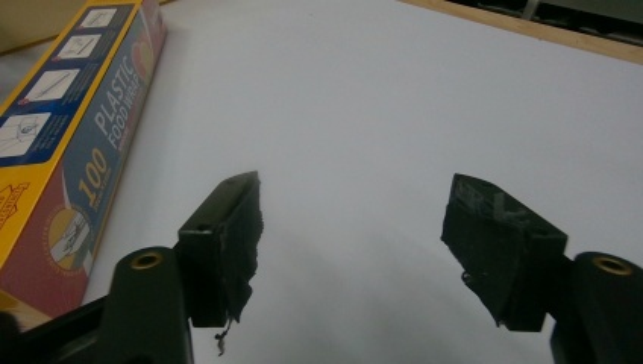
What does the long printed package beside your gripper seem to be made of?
It seems to be made of cardboard.
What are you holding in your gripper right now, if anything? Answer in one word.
Nothing
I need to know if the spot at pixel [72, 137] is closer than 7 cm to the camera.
no
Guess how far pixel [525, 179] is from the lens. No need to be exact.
It's 22 cm away.
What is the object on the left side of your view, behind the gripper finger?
It is a box of plastic food wrap.
